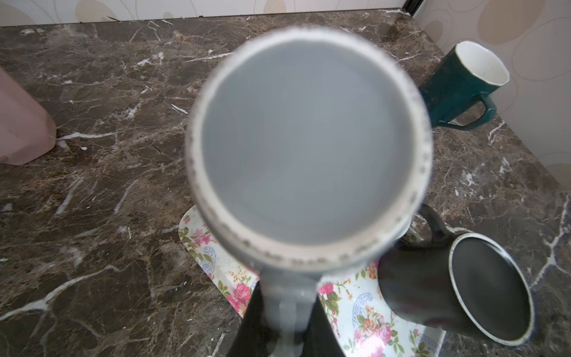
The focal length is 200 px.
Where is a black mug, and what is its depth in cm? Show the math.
Pixel: (453, 284)
Opposite edges: (438, 328), (486, 236)
Size in pixels = √((486 - 438)² + (328 - 236)²) = 104 px
Real size ≈ 9.1 cm
Depth = focal length · real size / size in pixels = 200 · 9.1 / 104 = 17.5 cm
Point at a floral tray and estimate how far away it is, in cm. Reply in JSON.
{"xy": [371, 332], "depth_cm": 22.4}
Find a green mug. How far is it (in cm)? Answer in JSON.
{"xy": [470, 72], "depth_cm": 27.0}
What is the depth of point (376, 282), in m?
0.25
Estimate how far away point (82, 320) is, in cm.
18.4
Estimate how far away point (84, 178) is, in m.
0.23
